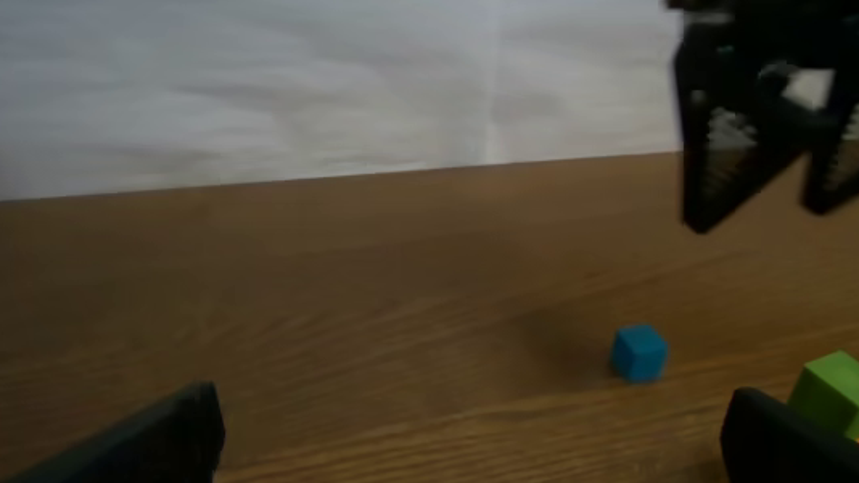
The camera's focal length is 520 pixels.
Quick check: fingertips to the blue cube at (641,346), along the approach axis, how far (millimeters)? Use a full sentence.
The along-axis distance from the fingertips to the blue cube at (641,346) works out to 218 mm.
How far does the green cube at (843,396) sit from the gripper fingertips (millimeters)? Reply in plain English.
Straight-line range from the fingertips to the green cube at (843,396): 225 mm.
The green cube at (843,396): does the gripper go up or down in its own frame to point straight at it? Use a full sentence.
In the end effector's frame, the vertical direction toward the green cube at (843,396) is down.
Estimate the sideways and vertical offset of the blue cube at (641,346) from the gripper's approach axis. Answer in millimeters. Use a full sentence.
The sideways and vertical offset from the gripper's axis to the blue cube at (641,346) is 106 mm right and 158 mm down.
